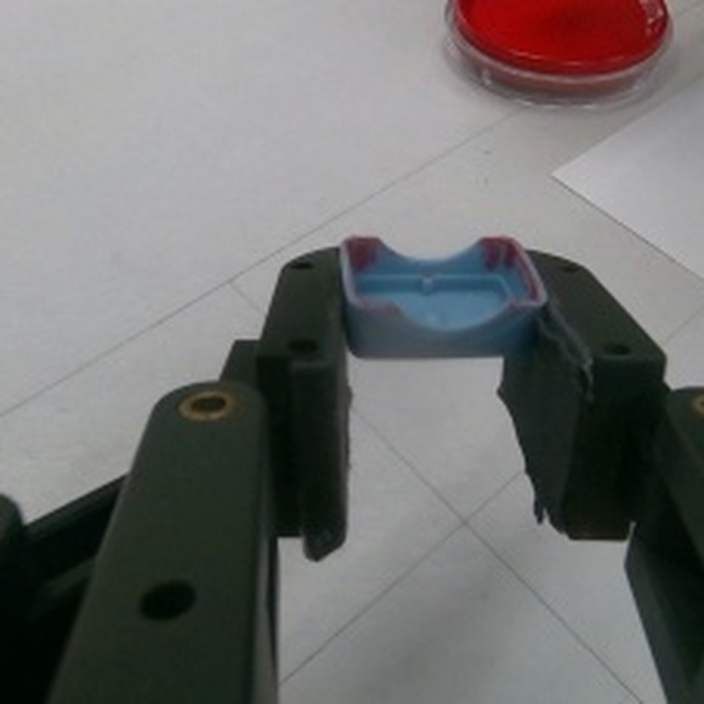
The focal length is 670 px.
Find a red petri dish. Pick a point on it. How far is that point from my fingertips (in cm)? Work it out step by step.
Where the fingertips would meet: pixel (412, 341), depth ~ 10.8 cm
Red petri dish: pixel (563, 50), depth ~ 22.5 cm
Forward = object depth - fingertip depth = 22.5 - 10.8 = 11.7 cm
Right of the fingertips ~ 5.6 cm
Down from the fingertips ~ -10.3 cm
Straight-line distance = sqrt(forward**2 + right**2 + down**2) = sqrt(11.7**2 + 5.6**2 + (-10.3)**2) = 16.6 cm
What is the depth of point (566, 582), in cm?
13.9
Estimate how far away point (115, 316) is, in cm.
17.8
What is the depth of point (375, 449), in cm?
15.6
